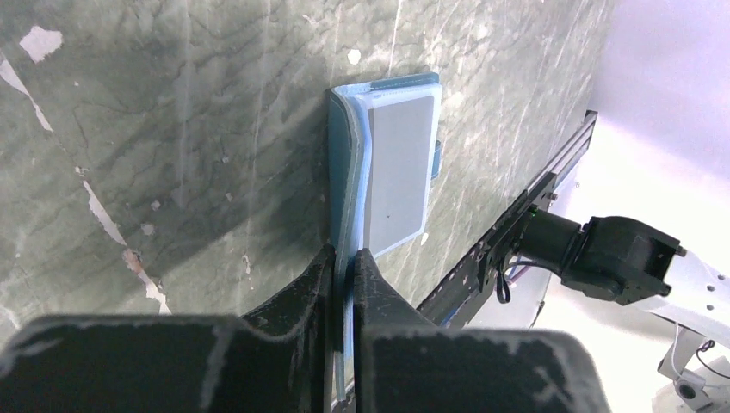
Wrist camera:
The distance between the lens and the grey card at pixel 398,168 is 20.4 cm.
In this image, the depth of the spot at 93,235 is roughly 11.5 cm.
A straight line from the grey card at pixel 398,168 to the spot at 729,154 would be 59.2 cm long.
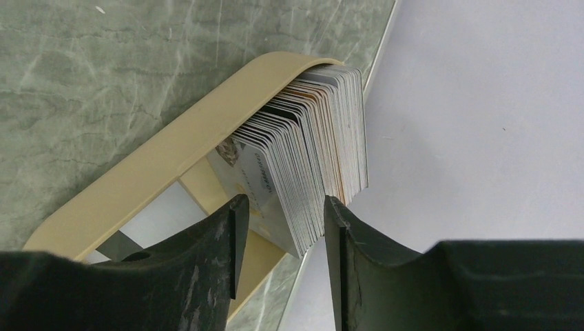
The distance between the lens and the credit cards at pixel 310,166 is 14.3 cm.
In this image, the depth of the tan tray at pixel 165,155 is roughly 12.0 cm.
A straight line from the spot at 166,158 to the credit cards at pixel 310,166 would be 6.3 cm long.
